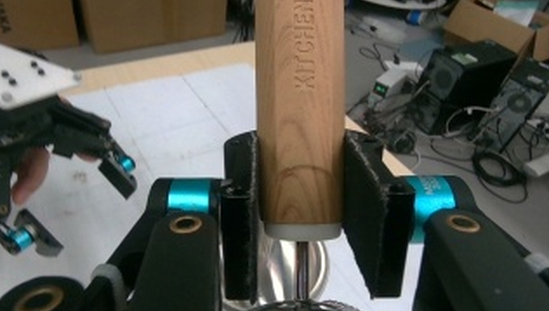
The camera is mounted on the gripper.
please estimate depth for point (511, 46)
7.7 feet
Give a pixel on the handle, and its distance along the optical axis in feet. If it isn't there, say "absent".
(301, 72), 0.3 feet
